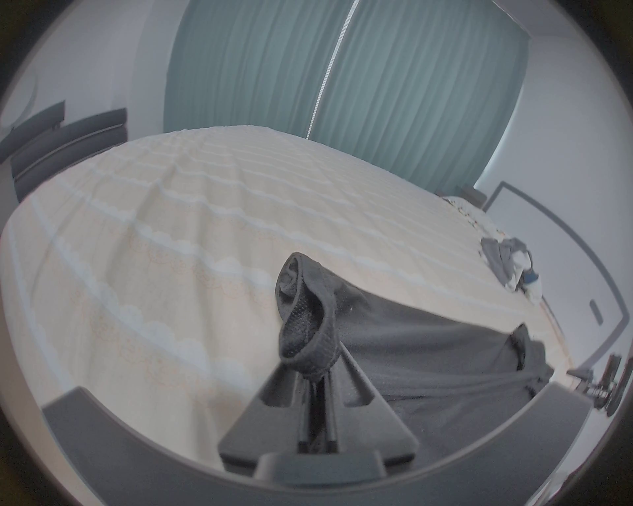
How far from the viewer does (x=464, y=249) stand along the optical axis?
1.347ft

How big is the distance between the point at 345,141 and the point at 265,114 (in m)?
0.718

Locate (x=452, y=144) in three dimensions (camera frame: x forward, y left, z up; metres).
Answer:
(1.114, -1.231, 0.975)

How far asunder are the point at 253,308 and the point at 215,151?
1.396ft

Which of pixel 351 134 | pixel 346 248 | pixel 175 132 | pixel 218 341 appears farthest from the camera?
pixel 351 134

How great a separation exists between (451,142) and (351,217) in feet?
5.560

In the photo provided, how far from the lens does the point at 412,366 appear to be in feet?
0.396

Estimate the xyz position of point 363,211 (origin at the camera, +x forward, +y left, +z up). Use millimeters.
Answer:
(324, -95, 82)

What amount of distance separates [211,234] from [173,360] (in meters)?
0.120

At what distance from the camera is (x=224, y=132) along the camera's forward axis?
0.567 metres

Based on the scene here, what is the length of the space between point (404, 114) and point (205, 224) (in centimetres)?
164.3

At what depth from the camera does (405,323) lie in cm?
14.7

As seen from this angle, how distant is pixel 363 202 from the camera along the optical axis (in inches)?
14.29

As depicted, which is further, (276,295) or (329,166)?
(329,166)

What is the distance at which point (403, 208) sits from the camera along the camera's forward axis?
456mm

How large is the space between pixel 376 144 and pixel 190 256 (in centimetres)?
158.9

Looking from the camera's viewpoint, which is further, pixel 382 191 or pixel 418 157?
pixel 418 157

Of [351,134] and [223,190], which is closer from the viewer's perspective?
[223,190]

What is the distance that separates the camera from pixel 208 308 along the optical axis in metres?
0.108

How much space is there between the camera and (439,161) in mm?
1246

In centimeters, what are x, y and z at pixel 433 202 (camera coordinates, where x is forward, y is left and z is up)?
(82.9, -67.0, 28.7)

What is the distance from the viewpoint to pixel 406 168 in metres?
1.349

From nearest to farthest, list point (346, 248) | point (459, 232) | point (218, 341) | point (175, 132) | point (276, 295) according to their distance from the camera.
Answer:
point (218, 341)
point (276, 295)
point (346, 248)
point (175, 132)
point (459, 232)
